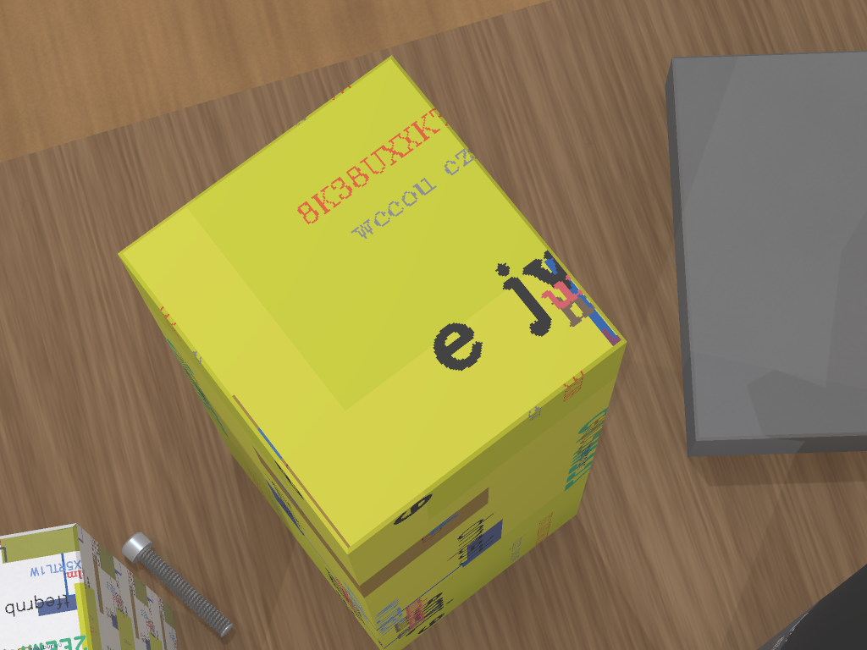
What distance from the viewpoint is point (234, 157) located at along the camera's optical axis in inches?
24.46

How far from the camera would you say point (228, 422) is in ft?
1.557

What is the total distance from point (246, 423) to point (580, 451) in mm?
112

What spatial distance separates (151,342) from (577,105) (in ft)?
0.466

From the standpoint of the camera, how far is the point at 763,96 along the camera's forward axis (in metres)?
0.597

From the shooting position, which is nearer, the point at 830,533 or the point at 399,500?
the point at 399,500

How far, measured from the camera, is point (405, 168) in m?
0.410

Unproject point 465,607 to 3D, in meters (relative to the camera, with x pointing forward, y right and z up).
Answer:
(0.587, 0.009, -0.078)

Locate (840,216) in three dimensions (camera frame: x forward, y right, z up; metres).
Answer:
(0.588, 0.113, 0.030)

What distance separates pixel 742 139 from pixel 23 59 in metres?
0.213

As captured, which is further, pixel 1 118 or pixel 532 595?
pixel 1 118

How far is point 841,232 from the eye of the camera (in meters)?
0.587

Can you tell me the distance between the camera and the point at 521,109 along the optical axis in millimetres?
624

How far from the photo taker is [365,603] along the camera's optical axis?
0.465 meters

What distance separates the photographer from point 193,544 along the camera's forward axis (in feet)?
1.945

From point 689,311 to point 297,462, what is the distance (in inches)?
8.35

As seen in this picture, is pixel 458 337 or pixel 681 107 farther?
pixel 681 107

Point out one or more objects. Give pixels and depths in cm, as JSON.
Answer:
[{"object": "bolt", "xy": [174, 581], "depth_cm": 58.4}]
